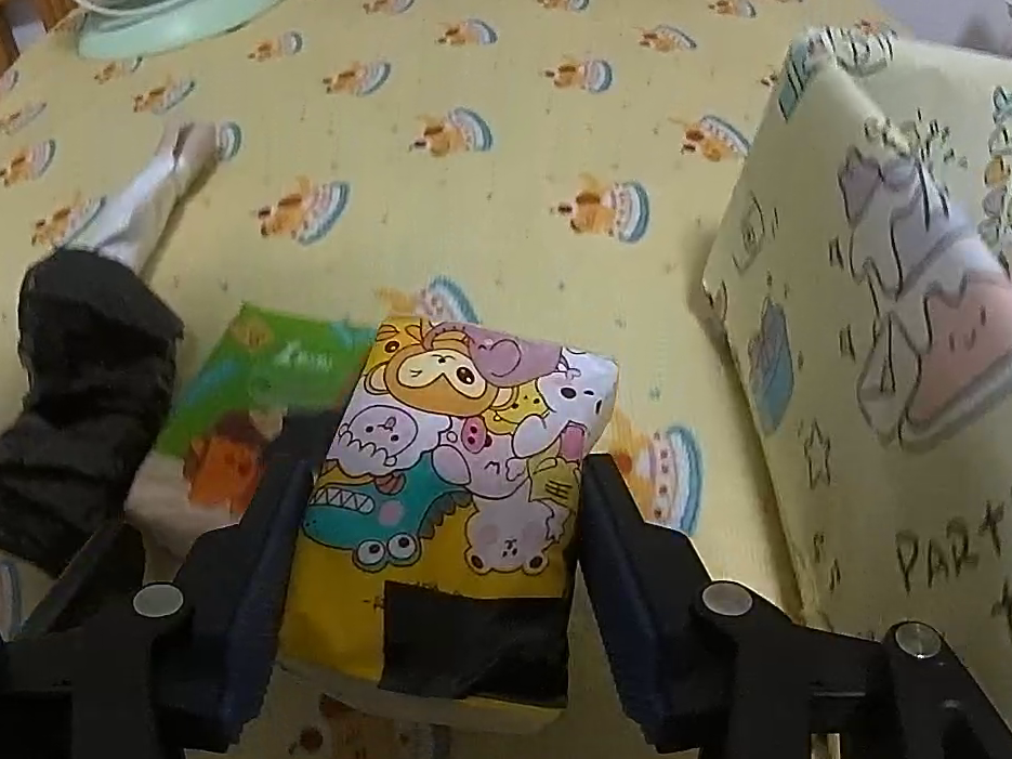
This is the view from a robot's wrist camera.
the soft cartoon-printed tissue pack near (x=452, y=480) - width: 2 in
the black folded umbrella near (x=79, y=404) observed depth: 6 in
the soft cartoon-printed tissue pack near (x=452, y=480) compared to the green soft tissue pack near (x=274, y=398), nearer: the soft cartoon-printed tissue pack
